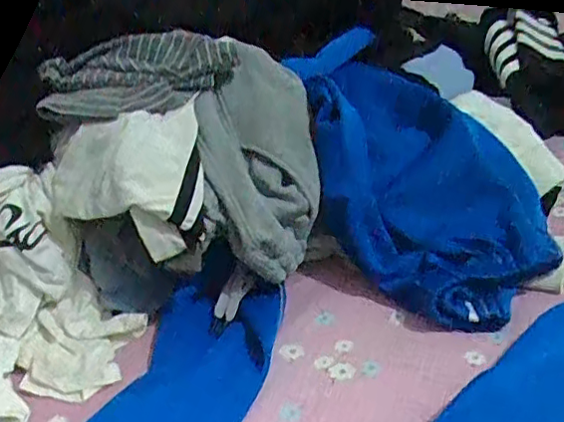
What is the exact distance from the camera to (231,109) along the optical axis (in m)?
0.693

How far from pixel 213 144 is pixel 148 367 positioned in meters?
0.250

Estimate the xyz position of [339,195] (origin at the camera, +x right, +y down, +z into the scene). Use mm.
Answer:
(71, -19, 736)

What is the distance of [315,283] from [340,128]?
0.590 ft

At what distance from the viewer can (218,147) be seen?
66.8 centimetres

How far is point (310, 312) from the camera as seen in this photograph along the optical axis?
66.5cm

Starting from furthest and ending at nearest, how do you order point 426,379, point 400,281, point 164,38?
point 164,38
point 400,281
point 426,379

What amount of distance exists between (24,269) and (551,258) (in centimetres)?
58.2

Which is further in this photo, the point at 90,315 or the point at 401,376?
the point at 90,315

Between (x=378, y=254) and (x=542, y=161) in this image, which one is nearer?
(x=378, y=254)

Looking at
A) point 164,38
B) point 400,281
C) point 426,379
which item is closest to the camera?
point 426,379

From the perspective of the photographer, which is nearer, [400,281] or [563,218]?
[400,281]

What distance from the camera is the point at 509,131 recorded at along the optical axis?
763mm

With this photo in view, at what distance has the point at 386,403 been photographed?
564 millimetres

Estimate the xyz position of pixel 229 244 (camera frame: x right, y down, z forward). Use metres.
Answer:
(-0.057, 0.036, 0.651)

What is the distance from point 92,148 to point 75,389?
25.8 cm

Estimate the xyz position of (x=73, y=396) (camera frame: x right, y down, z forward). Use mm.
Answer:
(-212, 189, 608)

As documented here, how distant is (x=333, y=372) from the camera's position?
1.960 feet

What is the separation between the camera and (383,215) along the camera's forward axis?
0.712 metres

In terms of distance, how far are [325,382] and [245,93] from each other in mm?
336

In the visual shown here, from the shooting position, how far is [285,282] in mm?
682

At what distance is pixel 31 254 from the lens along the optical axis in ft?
2.156

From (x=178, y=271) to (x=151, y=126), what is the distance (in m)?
0.163
